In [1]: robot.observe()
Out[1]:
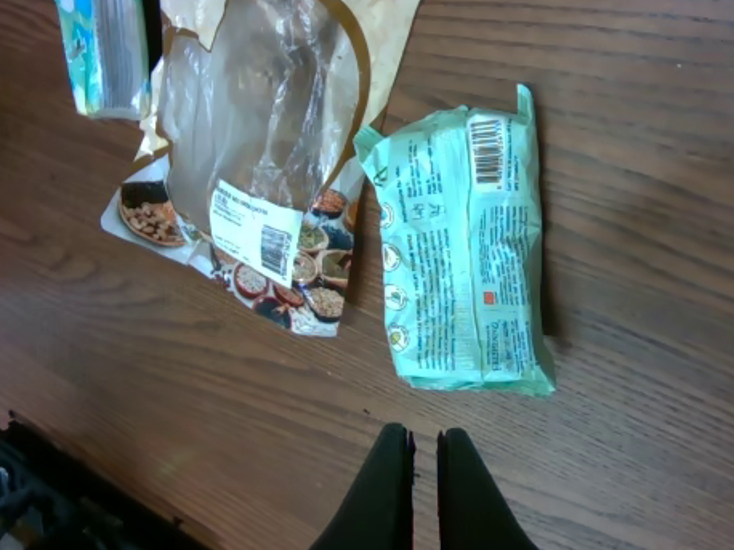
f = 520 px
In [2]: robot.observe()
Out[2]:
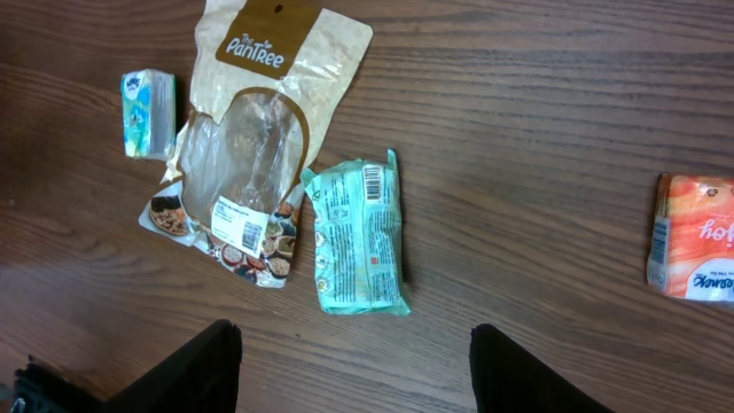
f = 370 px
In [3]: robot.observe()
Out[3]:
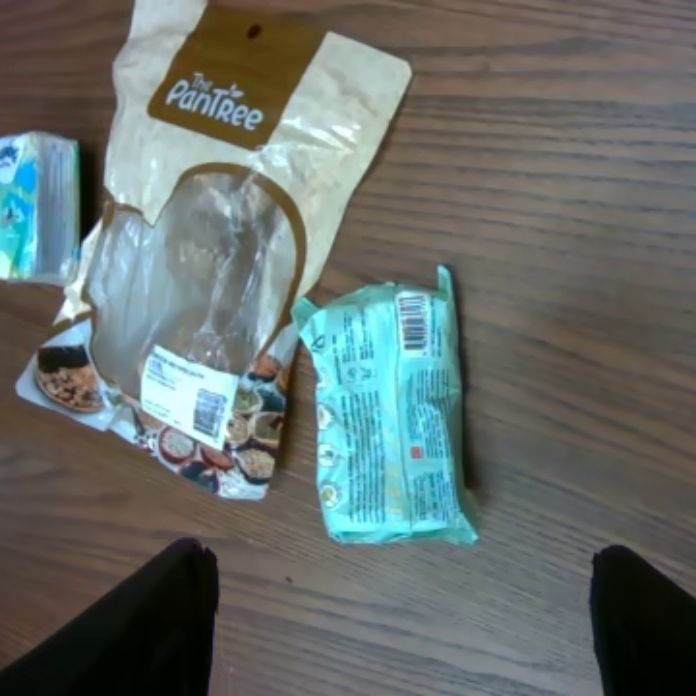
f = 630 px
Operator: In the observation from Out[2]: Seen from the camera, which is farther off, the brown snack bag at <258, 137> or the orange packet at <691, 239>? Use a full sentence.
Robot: Given the brown snack bag at <258, 137> and the orange packet at <691, 239>, the farther one from the lens is the brown snack bag.
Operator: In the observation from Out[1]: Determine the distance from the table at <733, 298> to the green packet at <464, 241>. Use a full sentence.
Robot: The segment joining the table at <733, 298> and the green packet at <464, 241> has a length of 0.106 m.
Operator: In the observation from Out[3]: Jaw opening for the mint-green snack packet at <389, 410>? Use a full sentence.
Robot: The real-world width of the mint-green snack packet at <389, 410> is close to 0.067 m.
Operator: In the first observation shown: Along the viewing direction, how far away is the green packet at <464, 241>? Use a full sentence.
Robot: Along the camera's viewing axis, the green packet at <464, 241> is 0.212 m out.
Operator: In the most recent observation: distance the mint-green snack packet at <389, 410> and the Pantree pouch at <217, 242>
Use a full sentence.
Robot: The straight-line distance between the mint-green snack packet at <389, 410> and the Pantree pouch at <217, 242> is 0.112 m.
